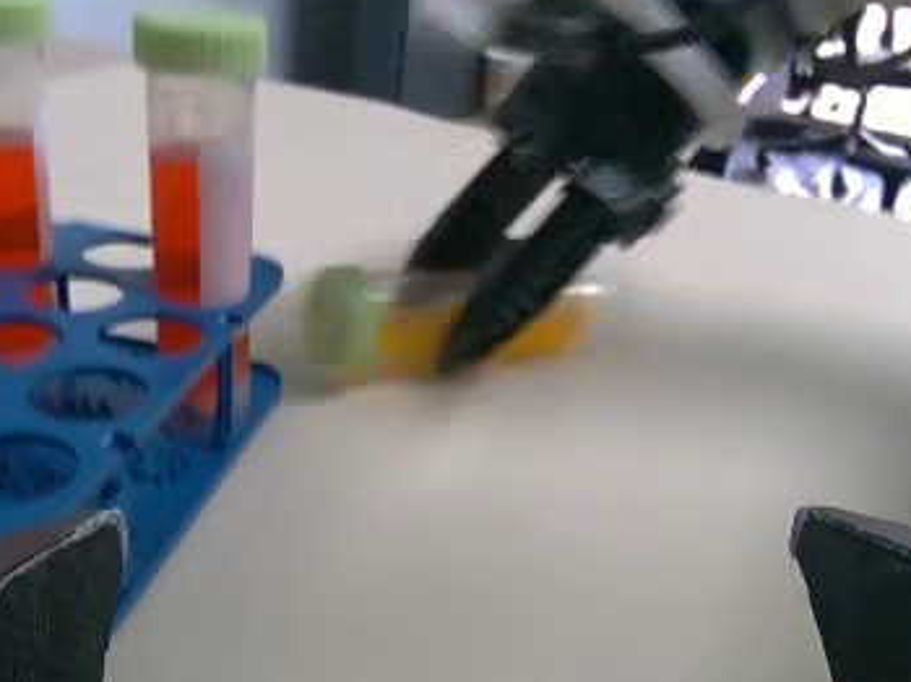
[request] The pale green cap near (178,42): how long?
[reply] 3 cm.
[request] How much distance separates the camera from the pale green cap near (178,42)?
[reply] 25 cm.
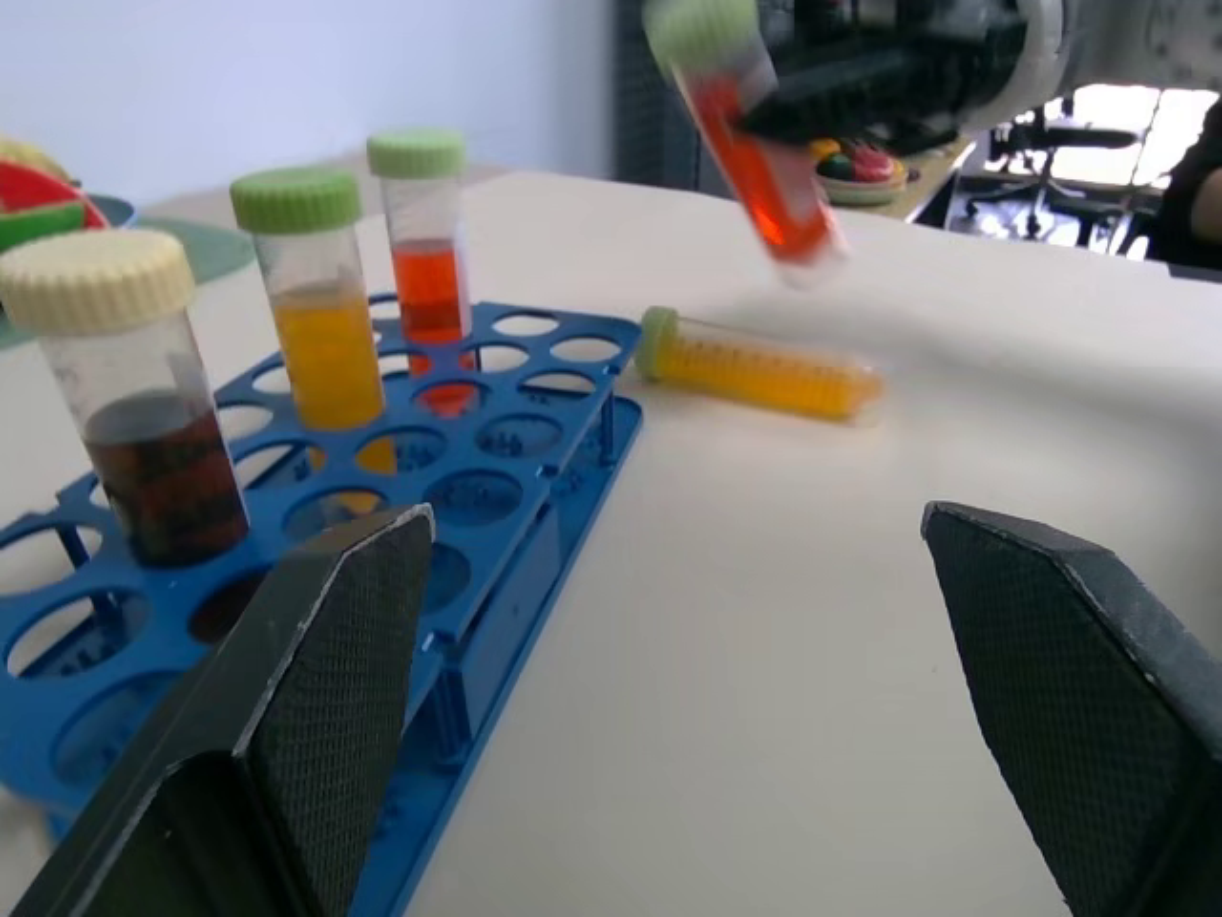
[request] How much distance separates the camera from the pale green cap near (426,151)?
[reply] 26 cm.
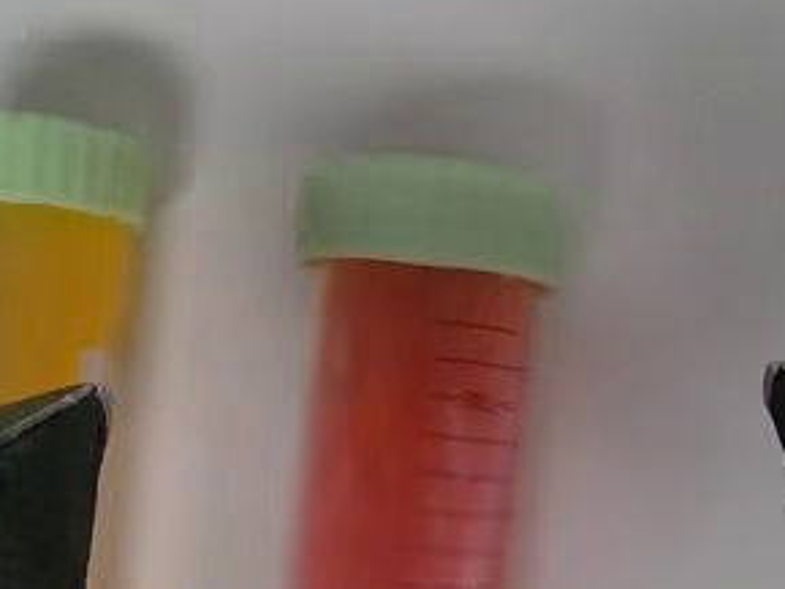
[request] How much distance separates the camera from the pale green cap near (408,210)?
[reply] 13 cm.
